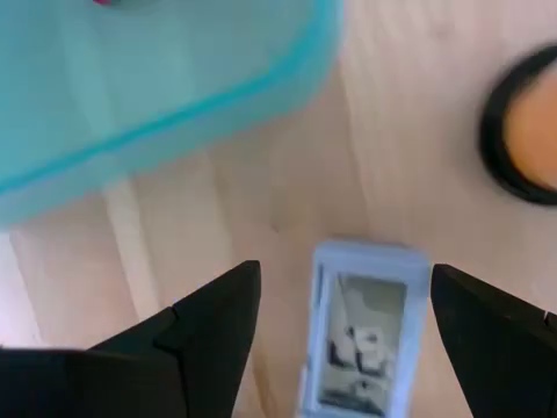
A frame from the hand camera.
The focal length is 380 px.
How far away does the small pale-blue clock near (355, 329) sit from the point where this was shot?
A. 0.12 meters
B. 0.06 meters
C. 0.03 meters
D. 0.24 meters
A
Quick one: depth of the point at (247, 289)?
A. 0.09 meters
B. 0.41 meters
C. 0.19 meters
A
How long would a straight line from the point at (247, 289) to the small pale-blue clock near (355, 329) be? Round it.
0.05 meters
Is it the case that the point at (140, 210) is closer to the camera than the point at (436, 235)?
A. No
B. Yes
A
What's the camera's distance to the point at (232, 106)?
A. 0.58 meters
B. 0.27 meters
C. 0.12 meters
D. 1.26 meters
C
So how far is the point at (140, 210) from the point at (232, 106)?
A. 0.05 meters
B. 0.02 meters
A
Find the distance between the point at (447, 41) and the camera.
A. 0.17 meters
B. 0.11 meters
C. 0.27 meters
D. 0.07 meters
B
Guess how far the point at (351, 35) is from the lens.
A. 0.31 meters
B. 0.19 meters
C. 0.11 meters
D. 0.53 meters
C
